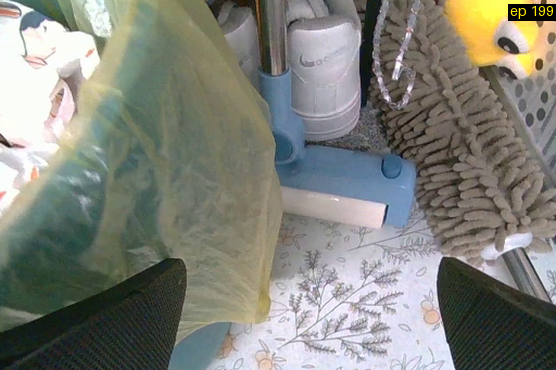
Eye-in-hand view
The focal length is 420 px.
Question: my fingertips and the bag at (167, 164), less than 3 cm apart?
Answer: No.

